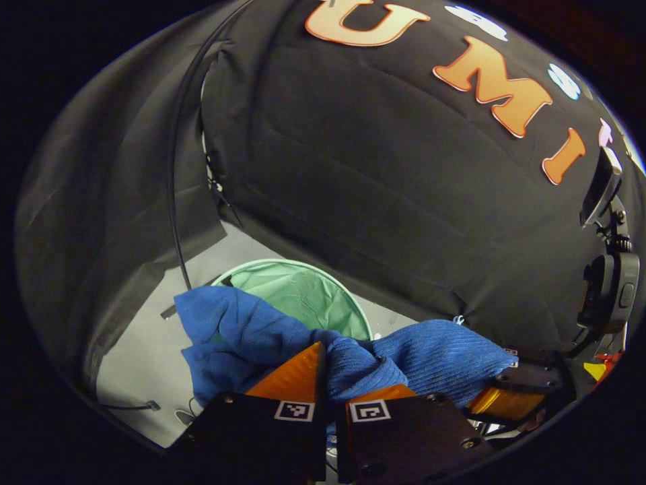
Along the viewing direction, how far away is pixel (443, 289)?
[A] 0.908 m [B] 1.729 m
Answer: A
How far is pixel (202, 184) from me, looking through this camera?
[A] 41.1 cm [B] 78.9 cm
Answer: B
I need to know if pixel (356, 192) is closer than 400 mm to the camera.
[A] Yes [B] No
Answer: B
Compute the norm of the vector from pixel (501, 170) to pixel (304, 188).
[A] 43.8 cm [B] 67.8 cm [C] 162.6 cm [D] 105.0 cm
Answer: B
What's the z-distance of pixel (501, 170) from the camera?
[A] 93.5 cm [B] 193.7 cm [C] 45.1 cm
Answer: C
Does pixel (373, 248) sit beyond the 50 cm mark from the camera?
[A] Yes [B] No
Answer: A
